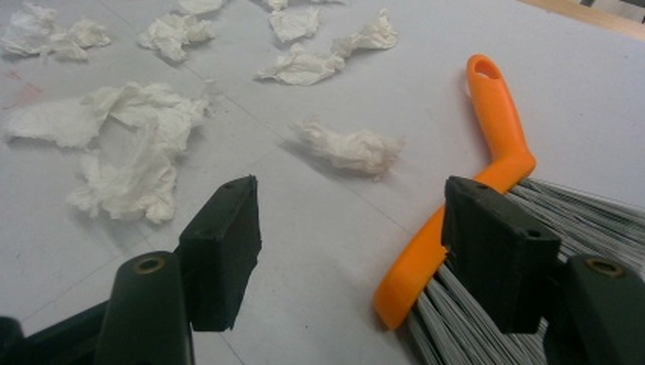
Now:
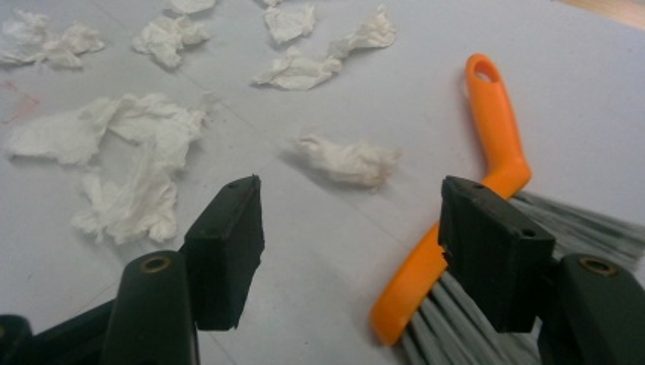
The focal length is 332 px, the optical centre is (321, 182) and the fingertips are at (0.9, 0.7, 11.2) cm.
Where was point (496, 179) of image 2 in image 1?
[501, 167]
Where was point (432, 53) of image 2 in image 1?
[433, 55]
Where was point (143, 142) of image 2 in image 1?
[145, 124]
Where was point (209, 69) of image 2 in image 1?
[213, 64]
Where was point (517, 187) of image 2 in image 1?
[523, 175]
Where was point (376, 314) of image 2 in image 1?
[379, 298]
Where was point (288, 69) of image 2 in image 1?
[291, 64]
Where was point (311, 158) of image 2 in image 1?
[313, 145]
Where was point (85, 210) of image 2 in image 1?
[82, 187]
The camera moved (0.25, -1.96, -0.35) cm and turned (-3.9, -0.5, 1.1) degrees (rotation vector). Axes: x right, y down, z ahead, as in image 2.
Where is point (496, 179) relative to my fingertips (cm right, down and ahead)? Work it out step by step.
In image 1: (501, 167)
Lens distortion: small
With the camera's turn undone = (501, 167) rotated by (3.9, 0.5, -1.1) degrees = (505, 141)
Parallax in y = 141 - 179 = -38 px
Pixels from centre = 141 - 182 = -41 px
Depth = (focal length * move down - pixels from centre * move ahead) / parallax = (332 * (-1.96) - (-41) * (-0.35)) / (-38) = (-650.72 - 14.35) / (-38) = -665.07 / (-38) = 17.5 cm
Right of the camera = (x - centre x) * depth / focal length = (496 - 321) * 17.5 / 332 = 9.2 cm
Down from the camera = (y - centre y) * depth / focal length = (179 - 182) * 17.5 / 332 = -0.2 cm
From the fingertips = (right, down, depth) - fingertips = (9.2, -0.2, 17.5) - (0.9, 0.7, 11.2) = (8.3, -0.9, 6.3) cm
Would closing now pinch that exact spot? no
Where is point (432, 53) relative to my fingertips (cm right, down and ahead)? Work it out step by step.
In image 1: (433, 55)
Lens distortion: small
With the camera's turn undone = (433, 55) rotated by (3.9, 0.5, -1.1) degrees = (437, 26)
Parallax in y = 26 - 53 = -27 px
Pixels from centre = 26 - 182 = -156 px
Depth = (focal length * move down - pixels from centre * move ahead) / parallax = (332 * (-1.96) - (-156) * (-0.35)) / (-27) = (-650.72 - 54.6) / (-27) = -705.32 / (-27) = 26.1 cm
Right of the camera = (x - centre x) * depth / focal length = (432 - 321) * 26.1 / 332 = 8.7 cm
Down from the camera = (y - centre y) * depth / focal length = (53 - 182) * 26.1 / 332 = -10.1 cm
From the fingertips = (right, down, depth) - fingertips = (8.7, -10.1, 26.1) - (0.9, 0.7, 11.2) = (7.8, -10.8, 14.9) cm
Would closing now pinch that exact spot? no
